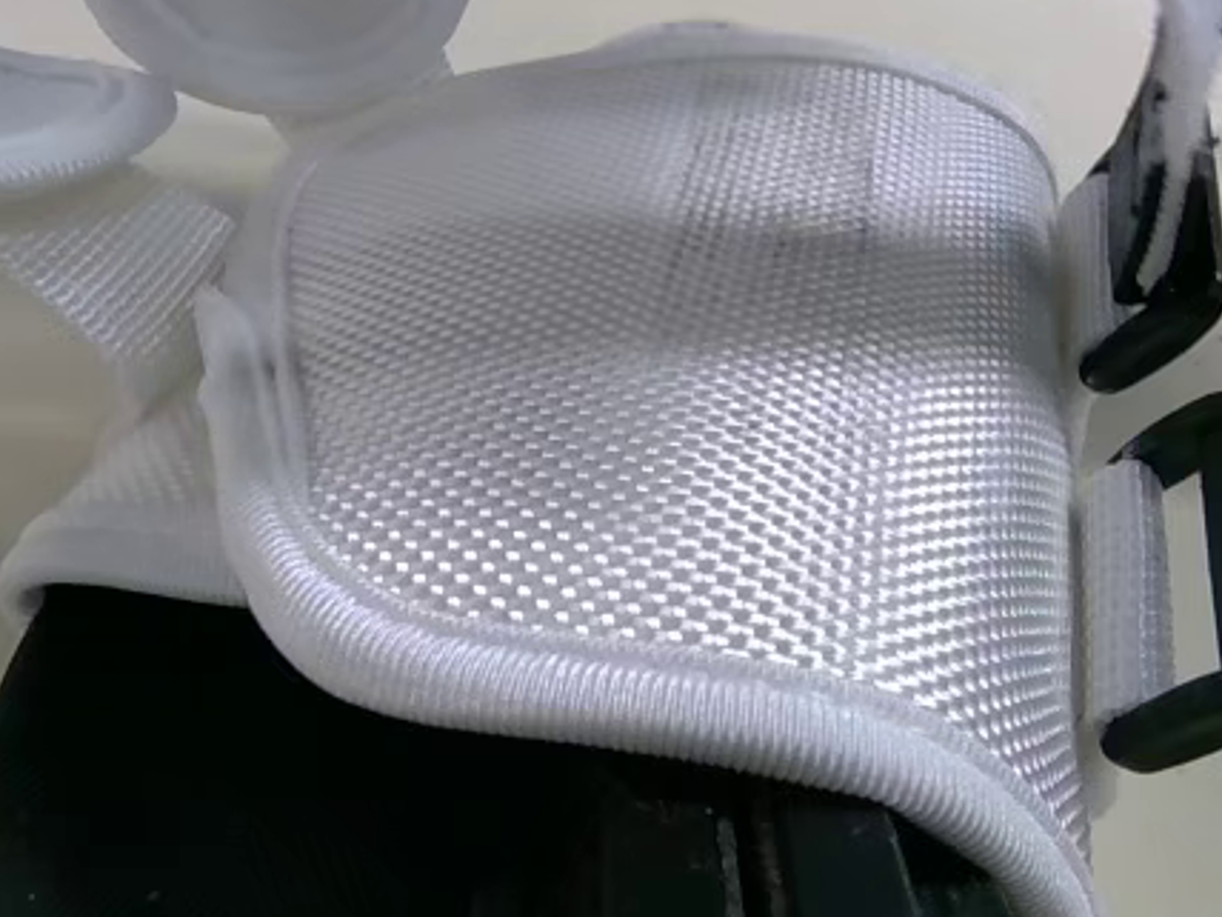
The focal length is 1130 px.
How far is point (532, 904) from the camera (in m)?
0.064
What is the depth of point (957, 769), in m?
0.068
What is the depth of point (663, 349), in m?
0.090
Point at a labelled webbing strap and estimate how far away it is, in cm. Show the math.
Location: (118, 249)
Opposite edges: (52, 307), (161, 182)
Span in the image = sqrt((161 - 52)**2 + (307 - 182)**2) = 166 px
Physical span ~ 1.7 cm
Distance = focal length * physical span / span in the image = 1130 * 1.7 / 166 = 11.6 cm
